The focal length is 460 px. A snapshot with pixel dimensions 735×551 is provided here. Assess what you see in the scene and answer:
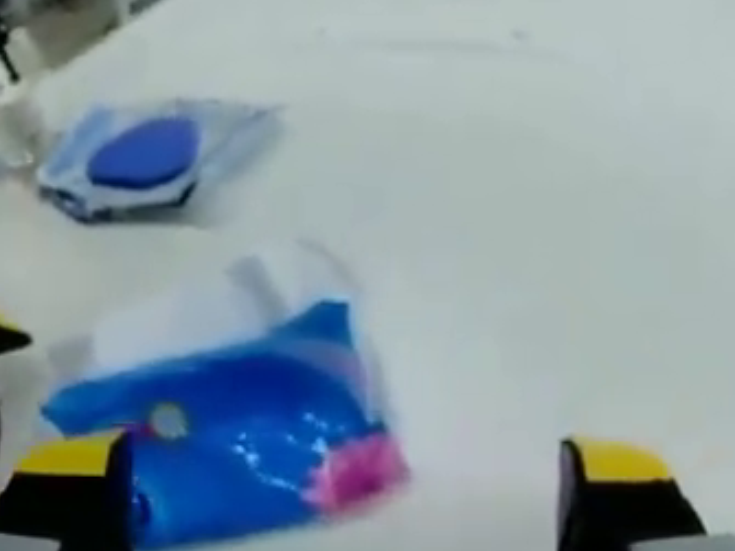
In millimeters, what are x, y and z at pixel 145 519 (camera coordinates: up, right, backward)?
(-95, -82, -146)

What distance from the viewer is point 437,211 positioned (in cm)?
23.5

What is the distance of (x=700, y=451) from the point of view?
5.27 inches

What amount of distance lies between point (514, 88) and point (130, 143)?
0.294 metres

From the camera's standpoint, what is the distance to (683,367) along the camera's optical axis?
156 millimetres

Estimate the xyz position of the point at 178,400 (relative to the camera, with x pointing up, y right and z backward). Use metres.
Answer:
(-0.049, -0.070, -0.162)

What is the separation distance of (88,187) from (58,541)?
316mm

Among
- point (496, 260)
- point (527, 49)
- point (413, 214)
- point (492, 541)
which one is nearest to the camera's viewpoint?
point (492, 541)

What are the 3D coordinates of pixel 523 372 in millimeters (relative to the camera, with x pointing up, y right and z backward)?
(-38, 61, -173)

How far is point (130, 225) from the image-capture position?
27.5 centimetres

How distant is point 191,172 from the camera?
0.928 feet

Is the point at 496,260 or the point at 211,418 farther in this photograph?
the point at 496,260

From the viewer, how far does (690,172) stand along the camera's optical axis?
220mm

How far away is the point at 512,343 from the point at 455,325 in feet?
0.083

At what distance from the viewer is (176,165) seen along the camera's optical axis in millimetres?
289

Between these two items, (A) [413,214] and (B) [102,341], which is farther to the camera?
(A) [413,214]

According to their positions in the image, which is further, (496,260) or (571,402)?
(496,260)

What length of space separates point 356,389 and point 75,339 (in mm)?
170

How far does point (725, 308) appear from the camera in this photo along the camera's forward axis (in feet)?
0.545

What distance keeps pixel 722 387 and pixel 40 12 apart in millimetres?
6320

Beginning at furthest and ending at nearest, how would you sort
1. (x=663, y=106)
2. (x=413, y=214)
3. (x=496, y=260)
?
(x=663, y=106) → (x=413, y=214) → (x=496, y=260)

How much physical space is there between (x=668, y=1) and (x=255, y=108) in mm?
478

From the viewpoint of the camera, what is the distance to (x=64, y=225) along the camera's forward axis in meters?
0.293
